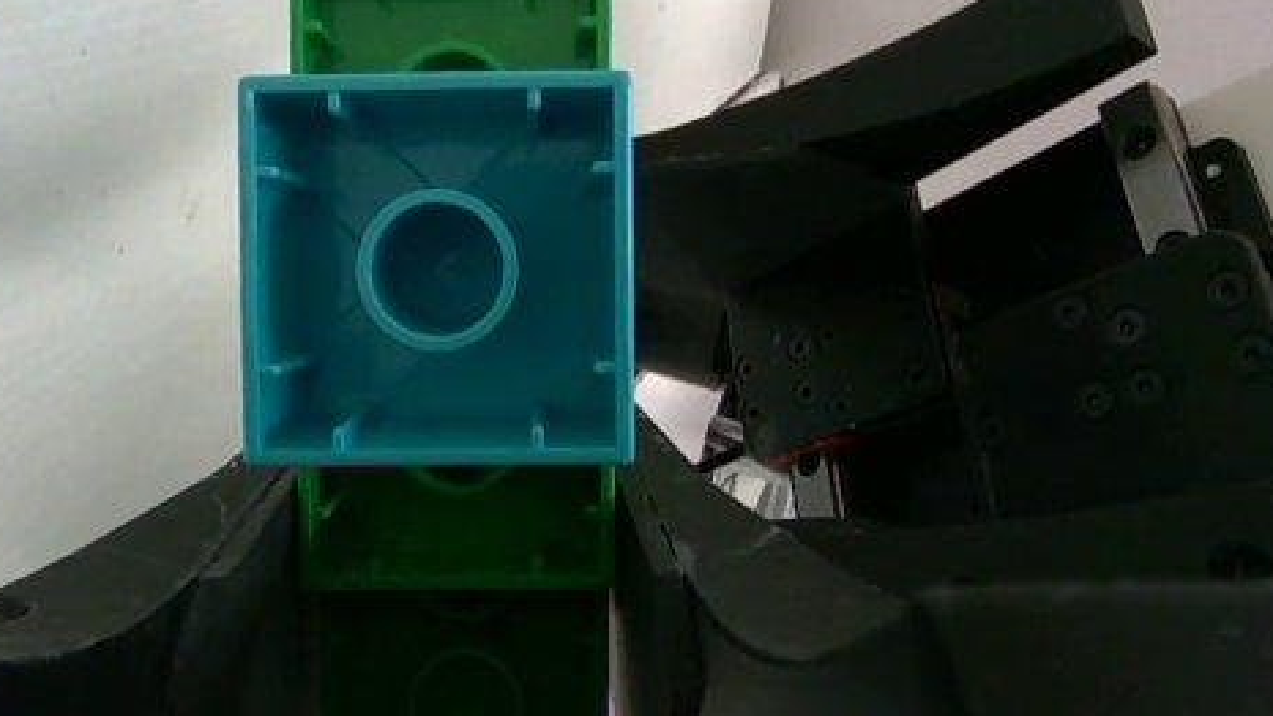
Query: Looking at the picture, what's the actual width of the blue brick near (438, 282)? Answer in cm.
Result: about 3.3 cm
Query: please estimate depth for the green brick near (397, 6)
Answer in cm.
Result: about 11.0 cm
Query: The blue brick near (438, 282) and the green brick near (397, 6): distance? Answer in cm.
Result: about 3.2 cm
